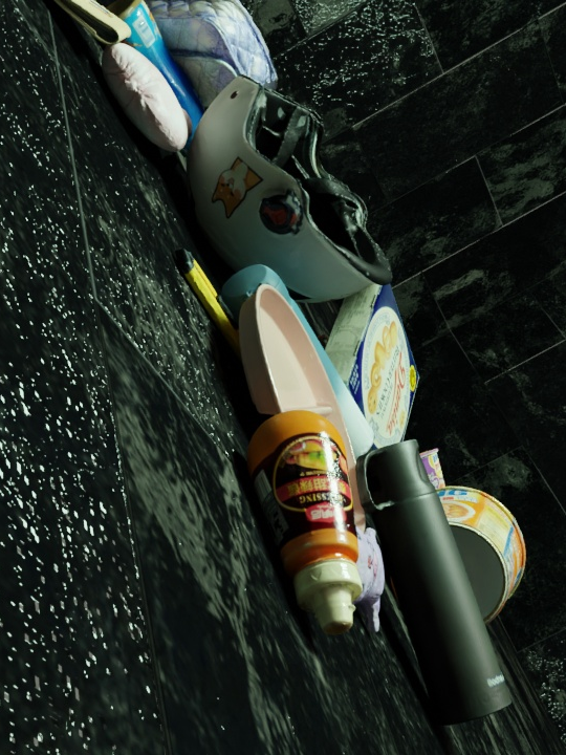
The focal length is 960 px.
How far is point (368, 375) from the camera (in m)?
1.089
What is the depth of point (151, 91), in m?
0.960
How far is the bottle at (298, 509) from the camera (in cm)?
61.0
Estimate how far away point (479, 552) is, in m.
0.977
